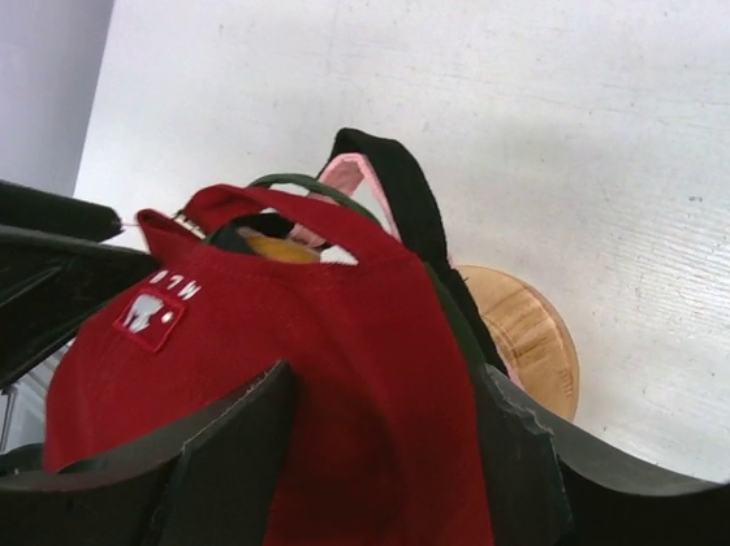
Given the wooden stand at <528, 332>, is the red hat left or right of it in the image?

left

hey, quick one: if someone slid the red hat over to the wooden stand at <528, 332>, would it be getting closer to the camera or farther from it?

farther

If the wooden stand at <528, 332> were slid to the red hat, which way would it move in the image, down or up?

down

